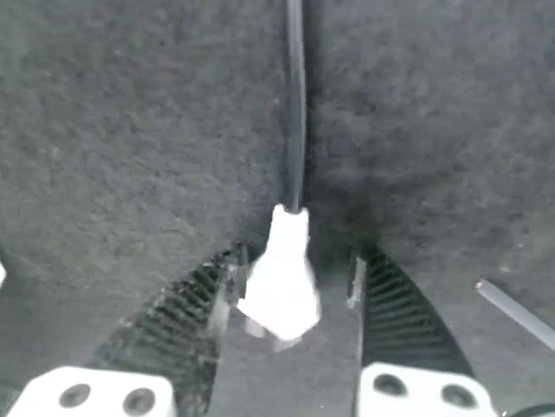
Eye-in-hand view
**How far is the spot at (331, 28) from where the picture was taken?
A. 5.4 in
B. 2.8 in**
B. 2.8 in

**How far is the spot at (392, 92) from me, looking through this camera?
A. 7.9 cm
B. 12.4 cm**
A. 7.9 cm

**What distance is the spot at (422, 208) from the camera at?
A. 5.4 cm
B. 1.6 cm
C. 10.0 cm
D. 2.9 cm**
C. 10.0 cm

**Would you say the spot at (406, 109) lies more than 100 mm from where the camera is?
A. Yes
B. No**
B. No

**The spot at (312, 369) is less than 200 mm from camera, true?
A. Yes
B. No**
A. Yes

